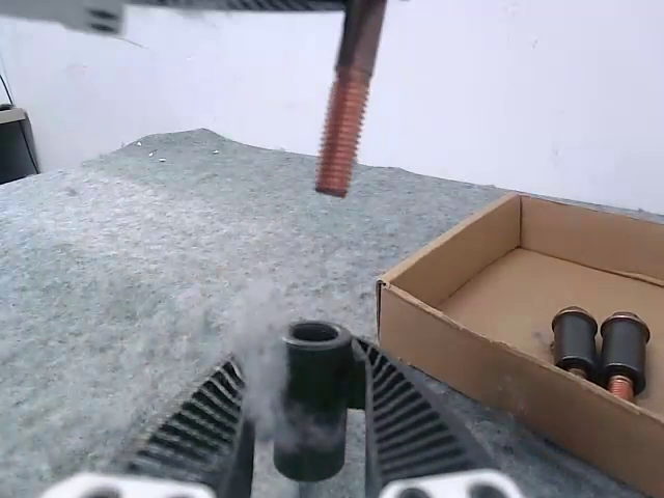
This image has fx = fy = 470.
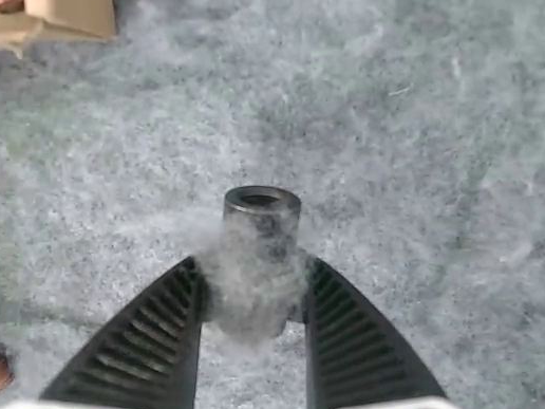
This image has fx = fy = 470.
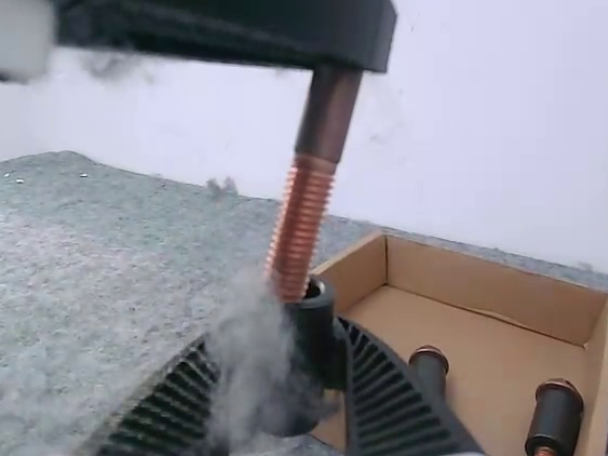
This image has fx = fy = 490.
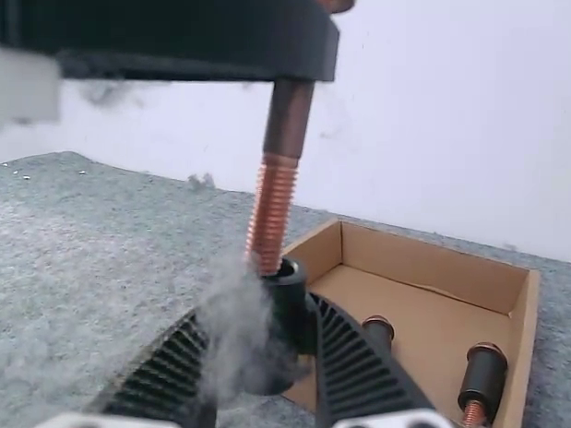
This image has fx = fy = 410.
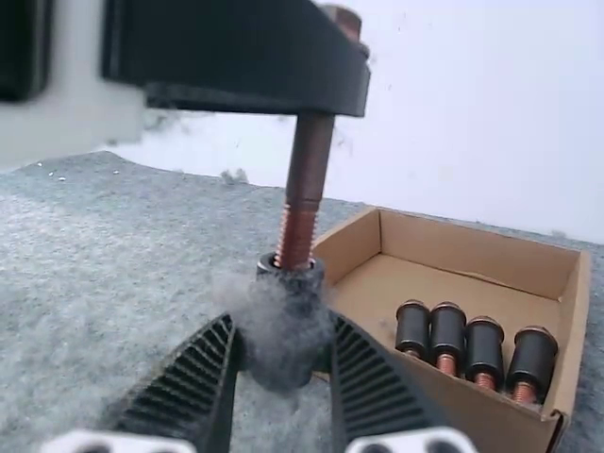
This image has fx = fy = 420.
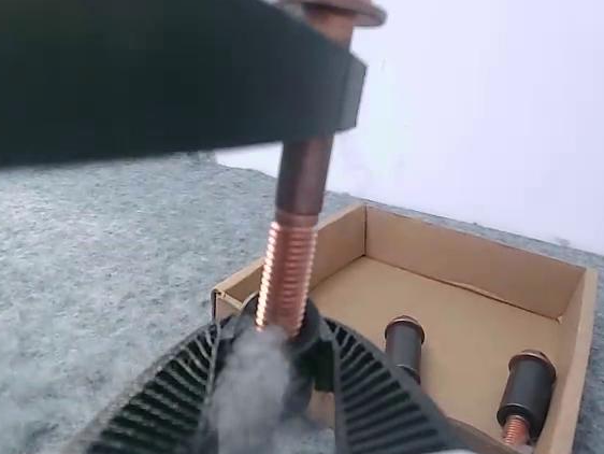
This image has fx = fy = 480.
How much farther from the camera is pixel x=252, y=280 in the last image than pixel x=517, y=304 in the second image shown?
9.5 centimeters

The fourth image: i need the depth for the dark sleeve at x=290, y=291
10.6 centimeters

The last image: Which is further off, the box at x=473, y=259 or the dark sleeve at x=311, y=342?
the box

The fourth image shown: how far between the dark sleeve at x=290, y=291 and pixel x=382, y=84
33.8 centimeters

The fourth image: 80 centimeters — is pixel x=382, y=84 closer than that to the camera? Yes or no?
yes

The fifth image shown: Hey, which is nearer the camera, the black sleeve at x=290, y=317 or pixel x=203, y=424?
pixel x=203, y=424

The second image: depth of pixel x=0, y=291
15.6 centimeters

